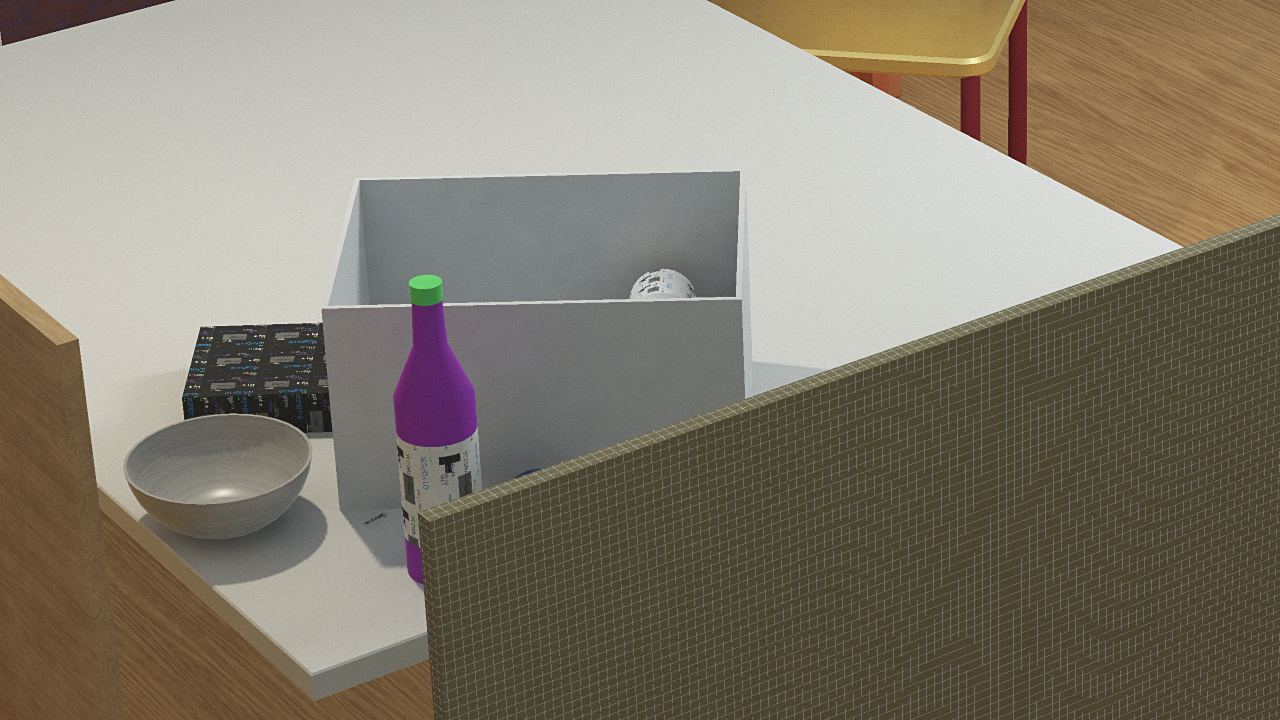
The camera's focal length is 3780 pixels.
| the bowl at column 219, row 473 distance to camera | 3.73 metres |
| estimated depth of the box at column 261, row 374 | 3.86 metres |
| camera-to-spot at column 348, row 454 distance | 3.66 metres |
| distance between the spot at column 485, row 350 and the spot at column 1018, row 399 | 0.53 metres |
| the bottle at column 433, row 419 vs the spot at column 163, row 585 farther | the spot at column 163, row 585 |
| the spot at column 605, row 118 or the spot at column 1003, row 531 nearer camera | the spot at column 1003, row 531 |
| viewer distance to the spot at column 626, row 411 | 3.63 metres |
